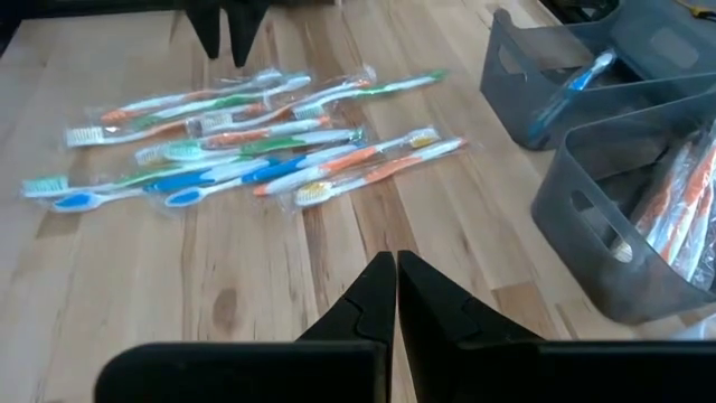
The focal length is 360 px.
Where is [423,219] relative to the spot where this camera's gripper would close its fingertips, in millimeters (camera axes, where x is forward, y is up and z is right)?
(205, 2, 42)

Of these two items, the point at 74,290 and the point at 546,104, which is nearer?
the point at 74,290

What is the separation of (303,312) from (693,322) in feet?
0.956

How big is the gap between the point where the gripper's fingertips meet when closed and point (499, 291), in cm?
20.1

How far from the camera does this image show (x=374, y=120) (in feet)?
1.263

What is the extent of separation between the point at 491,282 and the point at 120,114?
398 mm

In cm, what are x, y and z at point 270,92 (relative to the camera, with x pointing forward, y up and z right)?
(40.1, 12.2, -10.4)

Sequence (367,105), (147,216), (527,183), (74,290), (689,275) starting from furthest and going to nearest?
1. (367,105)
2. (527,183)
3. (147,216)
4. (74,290)
5. (689,275)

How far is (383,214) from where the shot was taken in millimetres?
316

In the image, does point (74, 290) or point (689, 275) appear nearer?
point (689, 275)

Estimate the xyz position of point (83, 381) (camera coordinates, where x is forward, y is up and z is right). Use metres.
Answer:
(0.233, -0.117, -0.183)

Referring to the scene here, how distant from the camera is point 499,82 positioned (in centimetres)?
37.8

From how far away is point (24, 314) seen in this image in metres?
0.256

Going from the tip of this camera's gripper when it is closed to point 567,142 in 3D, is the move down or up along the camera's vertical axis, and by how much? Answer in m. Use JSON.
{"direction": "up", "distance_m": 0.065}

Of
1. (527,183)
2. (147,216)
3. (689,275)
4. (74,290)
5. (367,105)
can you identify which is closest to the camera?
(689,275)

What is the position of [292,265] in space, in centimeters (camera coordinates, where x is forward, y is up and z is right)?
(28.5, -5.1, -5.6)

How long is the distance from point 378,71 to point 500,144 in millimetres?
170

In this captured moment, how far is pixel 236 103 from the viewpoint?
0.385 m

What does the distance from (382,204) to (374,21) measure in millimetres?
308

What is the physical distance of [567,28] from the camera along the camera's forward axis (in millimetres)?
414

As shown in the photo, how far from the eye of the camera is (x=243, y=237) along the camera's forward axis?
0.298 m

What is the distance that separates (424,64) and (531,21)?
202 mm

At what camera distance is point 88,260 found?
281 millimetres

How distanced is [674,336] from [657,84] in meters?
0.211

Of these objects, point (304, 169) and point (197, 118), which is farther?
point (197, 118)

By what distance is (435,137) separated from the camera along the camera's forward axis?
1.226ft

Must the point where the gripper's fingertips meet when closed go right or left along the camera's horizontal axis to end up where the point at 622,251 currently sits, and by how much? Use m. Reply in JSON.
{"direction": "right", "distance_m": 0.162}
